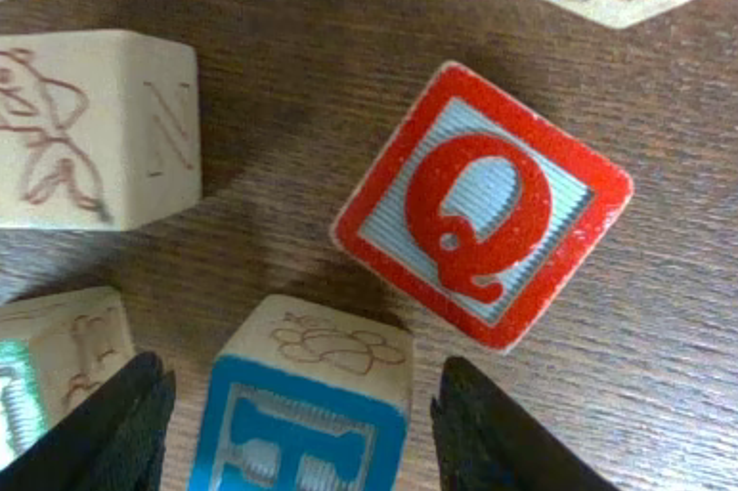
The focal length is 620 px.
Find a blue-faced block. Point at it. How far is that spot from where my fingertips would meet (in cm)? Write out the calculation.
Where the fingertips would meet: pixel (297, 387), depth ≈ 9.5 cm
Blue-faced block: pixel (308, 440), depth ≈ 9.0 cm
Ahead = object depth - fingertip depth = 9.0 - 9.5 = -0.5 cm
Right of the fingertips ≈ 0.2 cm
Down from the fingertips ≈ 0.6 cm
Total distance = sqrt(ahead^2 + right^2 + down^2) = sqrt((-0.5)^2 + 0.2^2 + 0.6^2) = 0.8 cm
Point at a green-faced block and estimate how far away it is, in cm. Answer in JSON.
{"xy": [6, 404], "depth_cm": 10.1}
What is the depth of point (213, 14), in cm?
12.2
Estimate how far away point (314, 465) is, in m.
0.090
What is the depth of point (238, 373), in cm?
9.2
